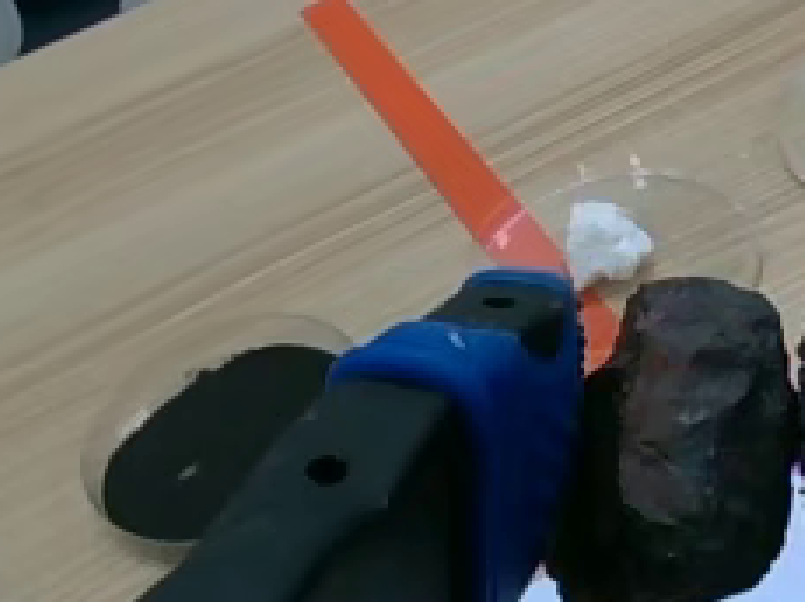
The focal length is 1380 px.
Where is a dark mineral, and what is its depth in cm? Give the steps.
Pixel: (677, 516)
Endpoints: (582, 440), (787, 486)
Apparent size = sqrt((787 - 582)**2 + (486 - 440)**2) = 210 px
True size ~ 2.2 cm
Distance from the camera = focal length * true size / apparent size = 1380 * 2.2 / 210 = 14.5 cm
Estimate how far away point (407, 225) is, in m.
0.466
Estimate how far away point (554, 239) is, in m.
0.445
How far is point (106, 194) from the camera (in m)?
0.514
